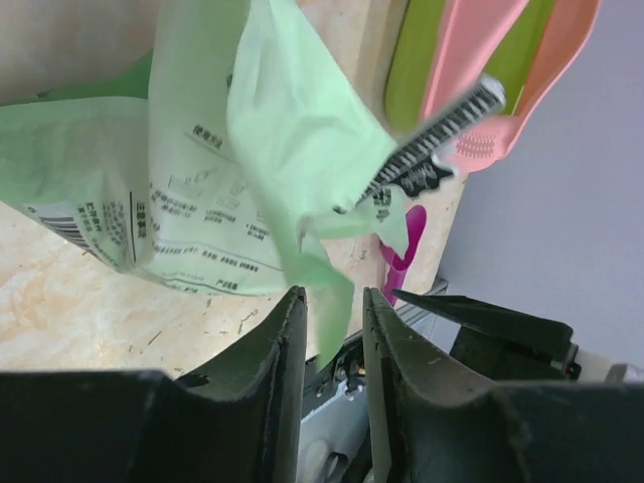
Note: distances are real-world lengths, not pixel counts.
How much is the distance from the point at (158, 125) to the point at (389, 457)? Round it.

about 15cm

From this vantage point, how far off is the point at (158, 125)? Round it.

about 18cm

farther from camera: the point at (234, 353) than the point at (459, 211)? (yes/no)

no

What's the camera depth reading for the point at (437, 277)? Round it.

about 100cm

Where along the depth axis is the point at (31, 37), counting from the camera? Round it.

about 25cm

what is distance of the point at (406, 51) to the camera
Round it.

about 49cm

